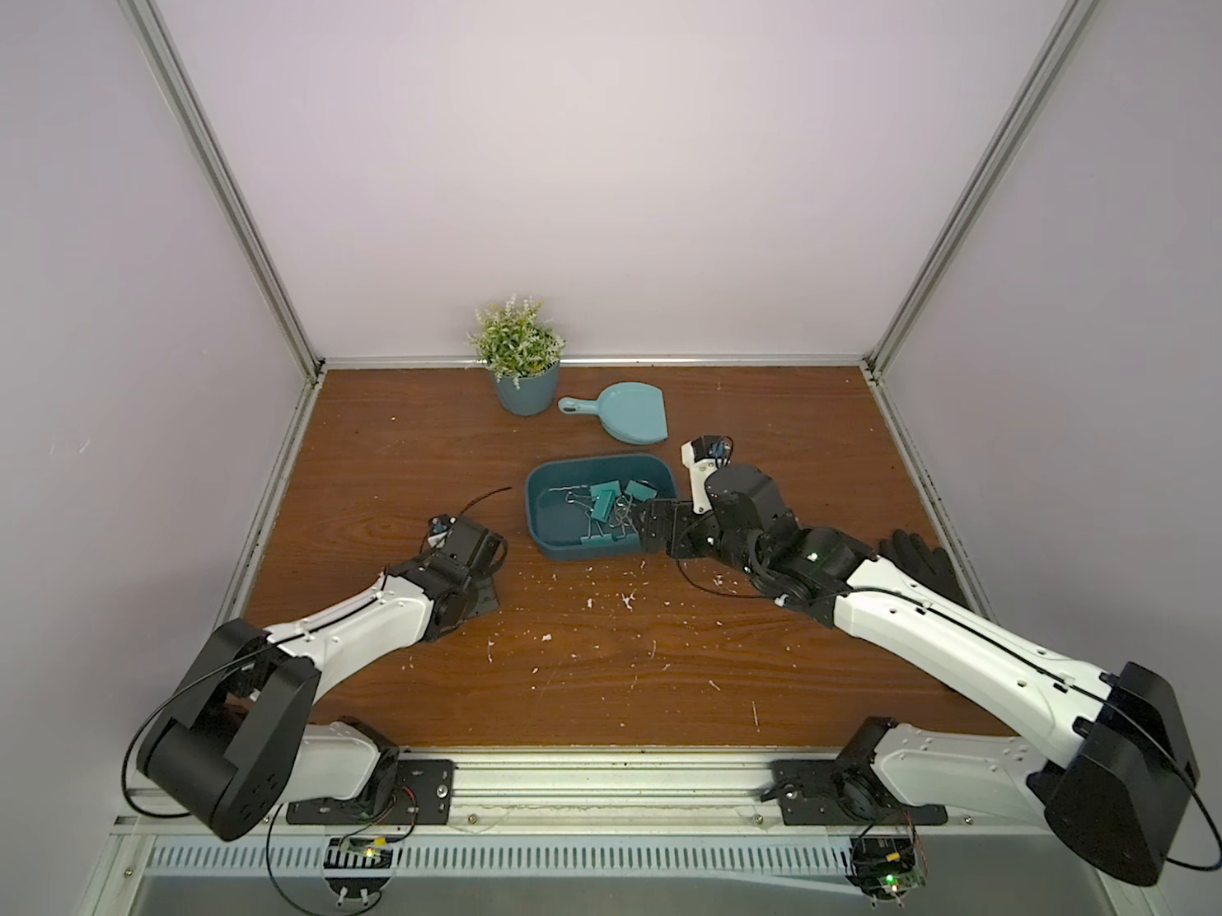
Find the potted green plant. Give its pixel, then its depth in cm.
(514, 339), 102.9 cm
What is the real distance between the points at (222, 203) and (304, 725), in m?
0.839
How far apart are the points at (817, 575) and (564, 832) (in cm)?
46.4
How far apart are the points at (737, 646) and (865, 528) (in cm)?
31.2
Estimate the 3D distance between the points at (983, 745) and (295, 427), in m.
1.165
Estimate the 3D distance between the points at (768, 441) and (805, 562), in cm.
59.5
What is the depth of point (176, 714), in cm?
44.0
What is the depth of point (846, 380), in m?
1.205
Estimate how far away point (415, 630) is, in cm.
61.2
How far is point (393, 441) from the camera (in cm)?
112.2
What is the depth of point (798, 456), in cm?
109.6
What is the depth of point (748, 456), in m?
1.092
